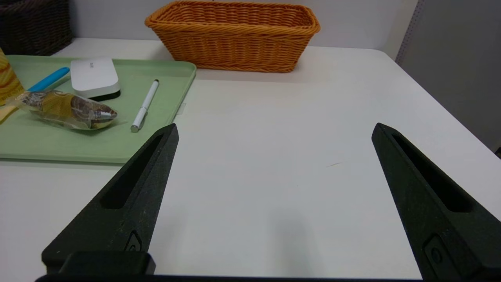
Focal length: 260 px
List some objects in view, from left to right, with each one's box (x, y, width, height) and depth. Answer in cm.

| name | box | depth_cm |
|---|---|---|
| green tray | [0, 55, 196, 109] | 30.4 |
| dark brown wicker basket | [0, 0, 73, 56] | 45.4 |
| plastic wrapped snack | [12, 90, 105, 40] | 30.0 |
| blue handled utensil | [28, 67, 42, 24] | 37.4 |
| white rectangular device | [70, 57, 50, 44] | 36.8 |
| orange wicker basket | [145, 1, 175, 71] | 40.6 |

